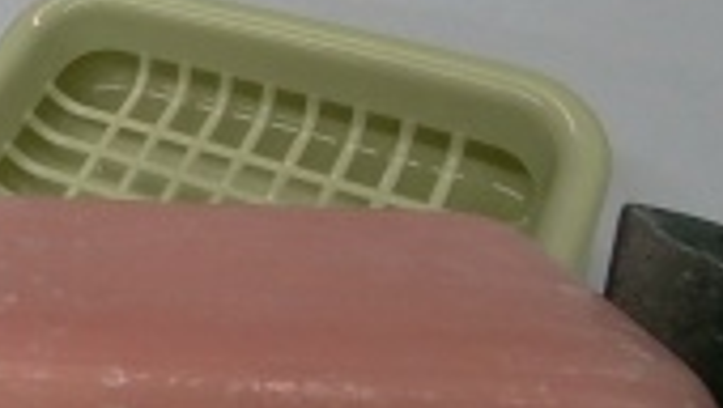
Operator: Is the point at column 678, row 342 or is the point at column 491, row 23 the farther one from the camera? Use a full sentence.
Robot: Of the point at column 678, row 342 and the point at column 491, row 23, the more distant from the viewpoint is the point at column 491, row 23.
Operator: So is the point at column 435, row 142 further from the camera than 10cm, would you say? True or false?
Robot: true
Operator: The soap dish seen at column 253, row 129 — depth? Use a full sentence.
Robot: The camera is separated from the soap dish seen at column 253, row 129 by 19.1cm.
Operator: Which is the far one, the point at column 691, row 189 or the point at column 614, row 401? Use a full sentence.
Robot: Of the point at column 691, row 189 and the point at column 614, row 401, the one sitting further away is the point at column 691, row 189.
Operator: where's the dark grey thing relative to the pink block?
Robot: The dark grey thing is next to the pink block, at the right edge of the view.
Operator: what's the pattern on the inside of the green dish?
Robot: a grid of crossing bars
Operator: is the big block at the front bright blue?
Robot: no, it's pink
